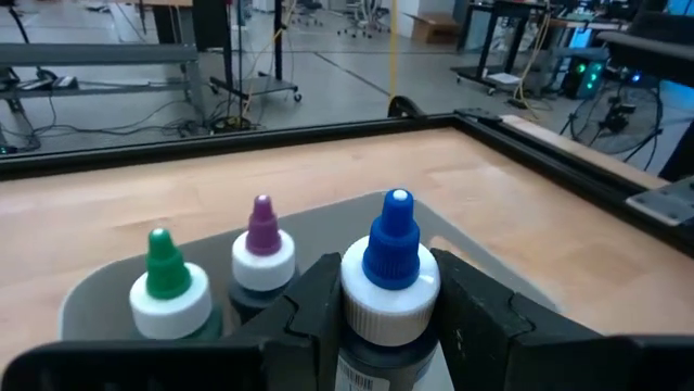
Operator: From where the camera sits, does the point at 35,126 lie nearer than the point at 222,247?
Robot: no
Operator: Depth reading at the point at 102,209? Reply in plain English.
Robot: Maybe 32.3 cm.
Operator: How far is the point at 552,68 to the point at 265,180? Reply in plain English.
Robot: They're about 493.5 cm apart.
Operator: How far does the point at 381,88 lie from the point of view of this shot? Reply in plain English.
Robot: It's roughly 383.6 cm from the lens.
